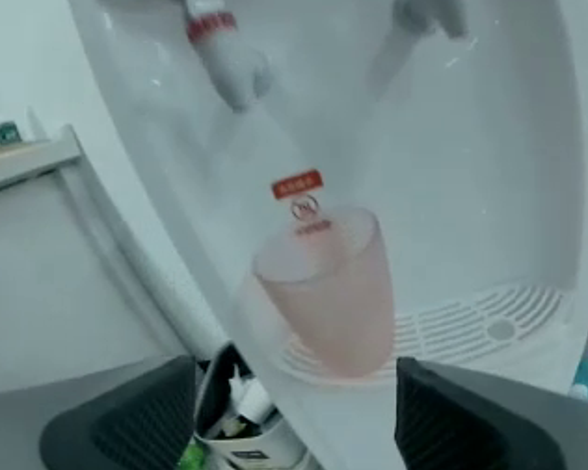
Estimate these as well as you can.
Question: Between the spot at (473,156) and the red tap at (220,49), which is nearer the lens? Reply in plain English.
Answer: Between the red tap at (220,49) and the spot at (473,156), the one closer to the camera is the red tap at (220,49).

Question: What is the depth value of the spot at (501,45) in cm? A rough figure will do. Reply in plain English.
Answer: From the viewpoint of this photo, the spot at (501,45) is 12 cm away.

Question: If I'm looking through this camera, how far away is the spot at (157,171) in cm? A rough figure will do. Reply in plain English.
Answer: The distance from the camera to the spot at (157,171) comes out to 17 cm.

